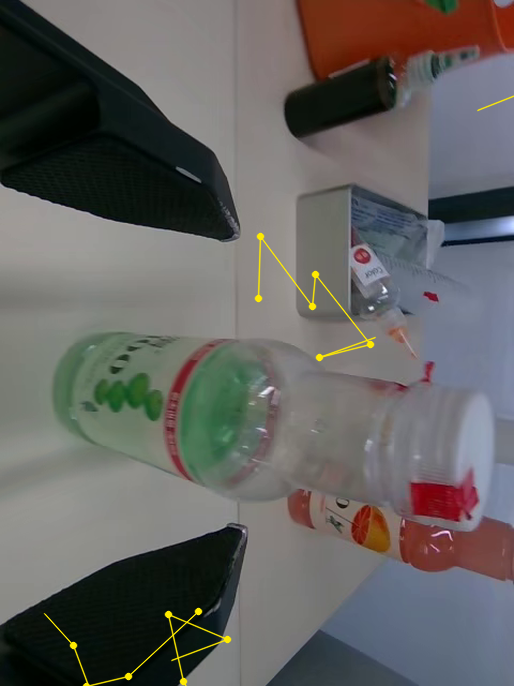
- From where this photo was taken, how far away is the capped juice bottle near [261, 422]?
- 139mm
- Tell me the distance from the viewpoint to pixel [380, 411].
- 119mm
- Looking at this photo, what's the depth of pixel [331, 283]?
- 347mm
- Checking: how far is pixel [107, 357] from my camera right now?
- 188mm
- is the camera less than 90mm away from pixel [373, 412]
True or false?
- False
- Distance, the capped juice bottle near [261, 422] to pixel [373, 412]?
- 37mm
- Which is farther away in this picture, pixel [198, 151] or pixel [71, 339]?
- Pixel [71, 339]
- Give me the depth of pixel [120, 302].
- 241mm
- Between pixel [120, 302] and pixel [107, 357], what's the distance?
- 62mm
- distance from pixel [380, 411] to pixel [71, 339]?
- 170mm
